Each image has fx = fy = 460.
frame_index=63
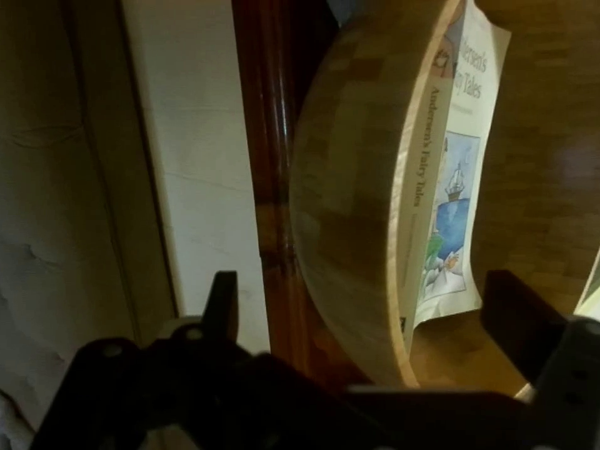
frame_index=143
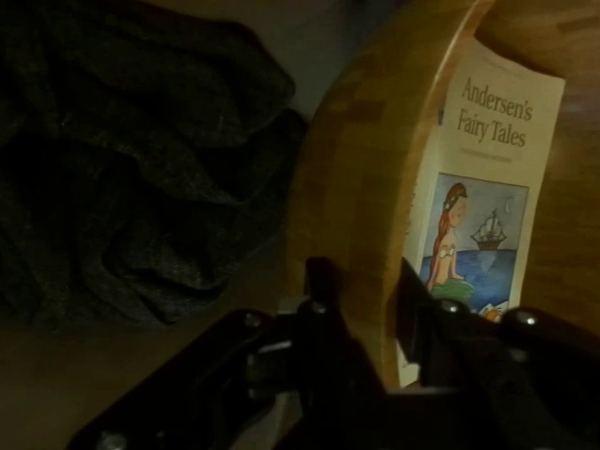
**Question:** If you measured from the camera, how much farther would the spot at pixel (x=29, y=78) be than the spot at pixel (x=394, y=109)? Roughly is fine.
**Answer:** Approx. 21 centimetres.

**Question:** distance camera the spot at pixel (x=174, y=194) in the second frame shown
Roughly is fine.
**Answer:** Approx. 43 centimetres.

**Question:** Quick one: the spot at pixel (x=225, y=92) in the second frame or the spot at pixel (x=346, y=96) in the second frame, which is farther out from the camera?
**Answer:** The spot at pixel (x=225, y=92) in the second frame.

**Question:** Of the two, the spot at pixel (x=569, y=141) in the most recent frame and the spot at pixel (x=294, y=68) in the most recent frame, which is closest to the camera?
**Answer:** The spot at pixel (x=569, y=141) in the most recent frame.

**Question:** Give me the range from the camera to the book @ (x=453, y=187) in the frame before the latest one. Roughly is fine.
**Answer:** Approx. 31 centimetres.

